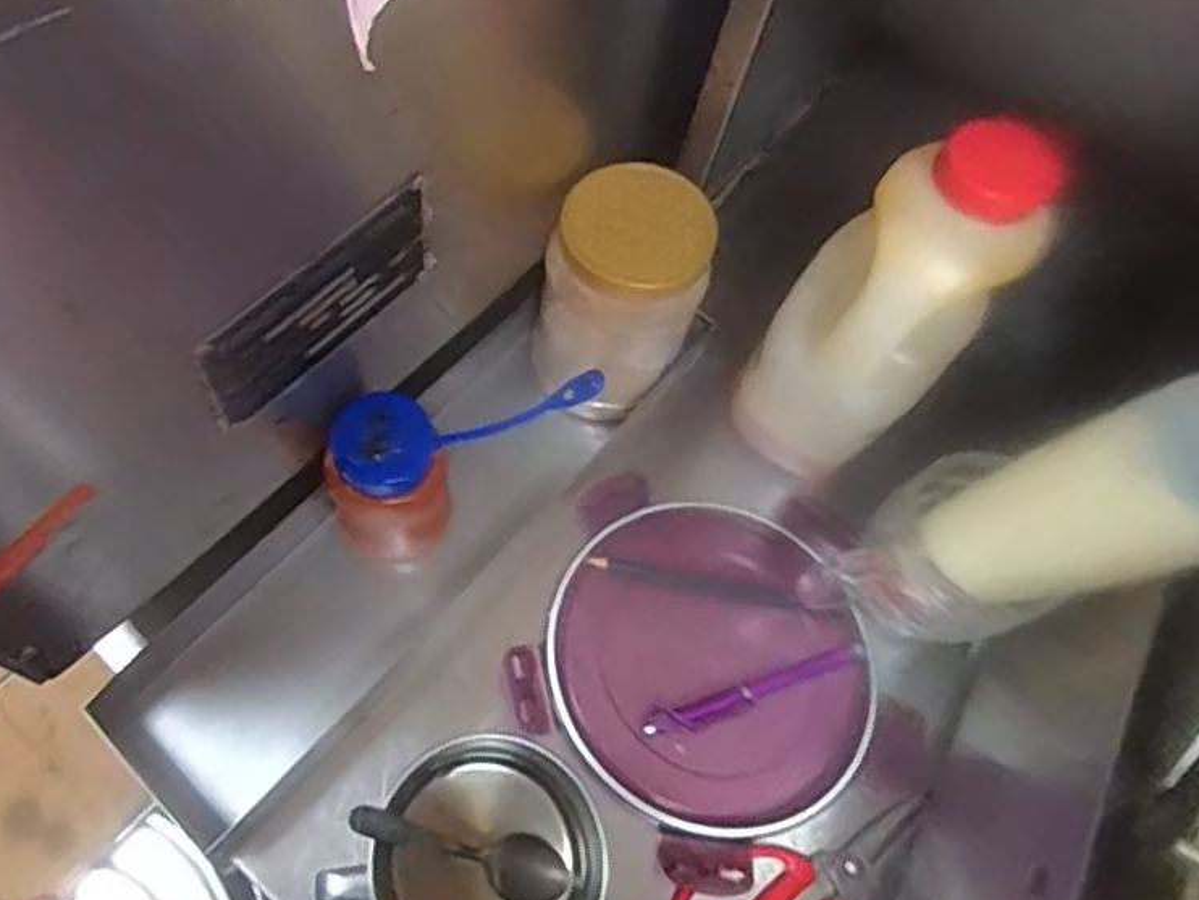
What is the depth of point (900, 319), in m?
0.502
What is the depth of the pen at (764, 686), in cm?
57.0
